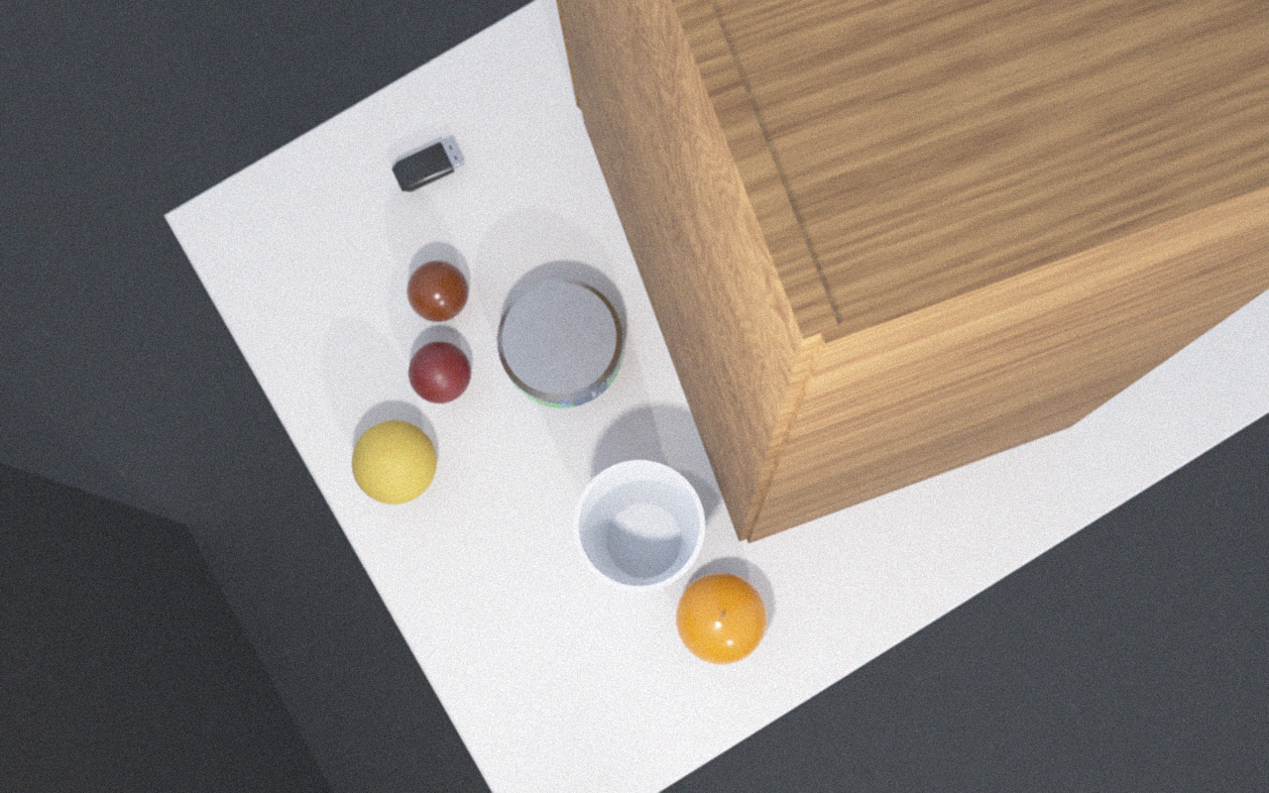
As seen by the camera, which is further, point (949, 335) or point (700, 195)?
point (700, 195)

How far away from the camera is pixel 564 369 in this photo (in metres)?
1.04

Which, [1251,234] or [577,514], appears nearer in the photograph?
[1251,234]

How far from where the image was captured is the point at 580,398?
104.9 centimetres

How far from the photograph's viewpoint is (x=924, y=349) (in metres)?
0.52

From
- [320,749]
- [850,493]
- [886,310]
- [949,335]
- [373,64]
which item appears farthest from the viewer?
[373,64]

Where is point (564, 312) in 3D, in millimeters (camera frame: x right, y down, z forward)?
(-47, -56, 1052)

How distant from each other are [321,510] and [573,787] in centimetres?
94.2

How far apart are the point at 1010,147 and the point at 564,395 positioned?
1.996 feet

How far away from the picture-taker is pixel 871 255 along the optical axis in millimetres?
454

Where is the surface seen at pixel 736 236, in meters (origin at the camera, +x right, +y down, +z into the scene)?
(0.034, -0.053, 0.515)

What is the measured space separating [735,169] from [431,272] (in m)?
0.61

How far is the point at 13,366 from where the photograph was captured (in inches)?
76.61

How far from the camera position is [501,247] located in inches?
43.24

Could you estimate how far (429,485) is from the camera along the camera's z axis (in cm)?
104.2

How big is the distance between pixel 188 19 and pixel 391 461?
1.22 meters

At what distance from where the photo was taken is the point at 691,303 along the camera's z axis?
2.522 ft
